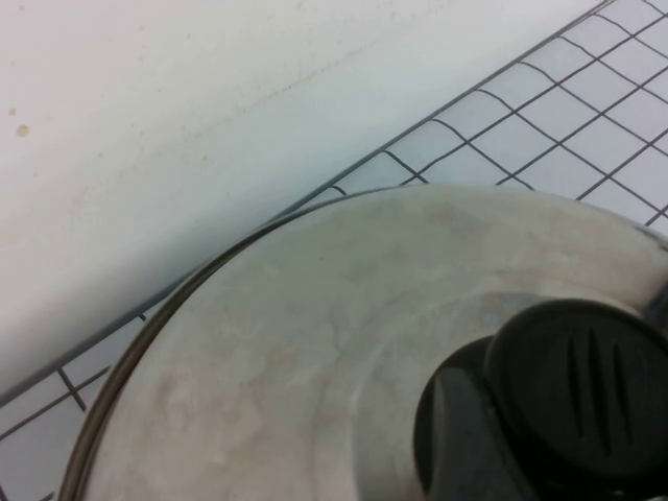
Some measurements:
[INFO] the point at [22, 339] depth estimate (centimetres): 33
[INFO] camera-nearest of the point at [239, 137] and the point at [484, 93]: point at [239, 137]
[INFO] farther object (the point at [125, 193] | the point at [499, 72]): point at [499, 72]
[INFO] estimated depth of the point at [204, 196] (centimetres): 35
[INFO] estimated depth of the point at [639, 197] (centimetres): 44
